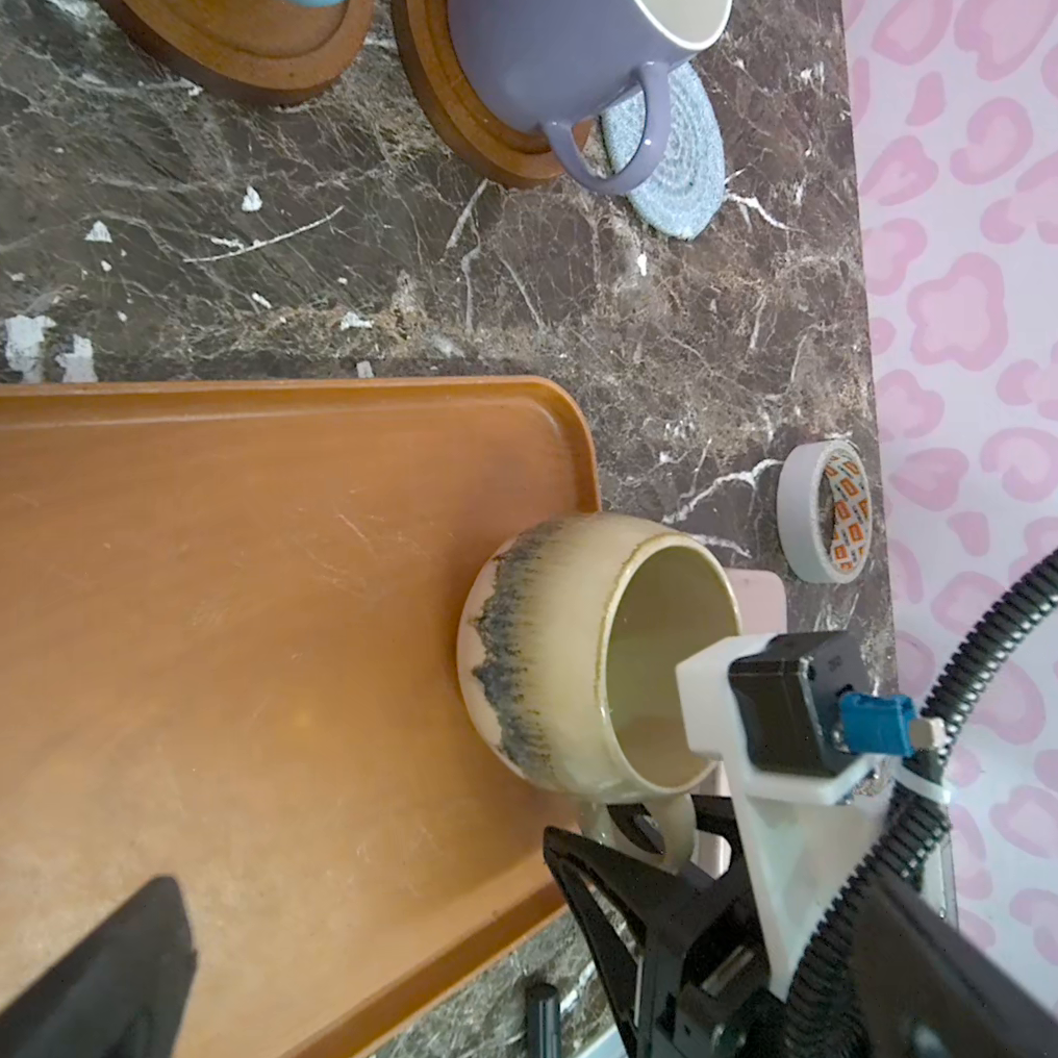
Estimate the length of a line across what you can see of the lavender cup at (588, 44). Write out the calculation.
Actual span ≈ 10.5 cm
Opposite edges: (453, 44), (711, 44)
Apparent span = 711 − 453 = 258 px
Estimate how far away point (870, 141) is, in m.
0.635
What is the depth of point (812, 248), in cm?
52.0
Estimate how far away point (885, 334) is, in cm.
64.3
